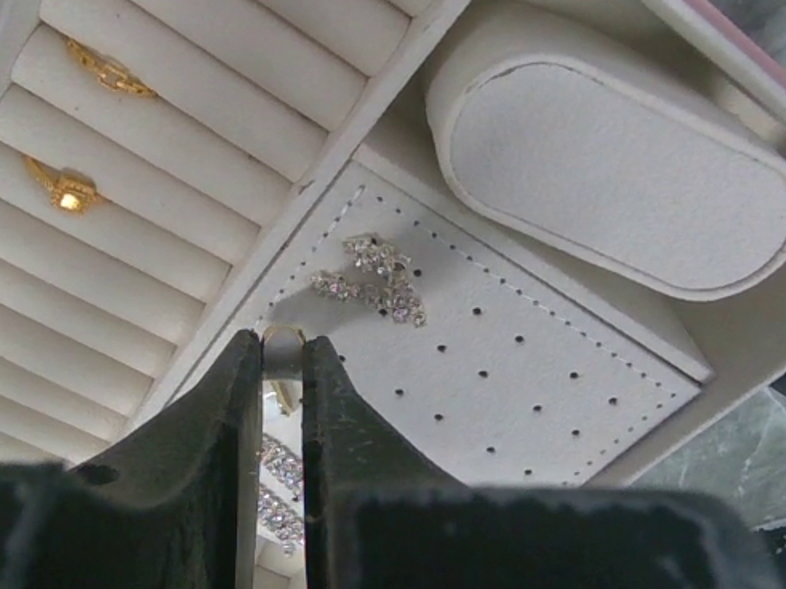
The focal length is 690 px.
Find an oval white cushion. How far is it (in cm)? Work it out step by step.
Location: (618, 178)
Endpoints: (574, 255), (655, 70)
Apparent size = sqrt((655 - 574)**2 + (255 - 70)**2) = 202 px
True size ~ 3.5 cm
Depth = focal length * true size / apparent size = 690 * 3.5 / 202 = 12.0 cm
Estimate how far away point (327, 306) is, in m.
0.153
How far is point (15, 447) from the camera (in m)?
0.191
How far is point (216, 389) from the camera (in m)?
0.105
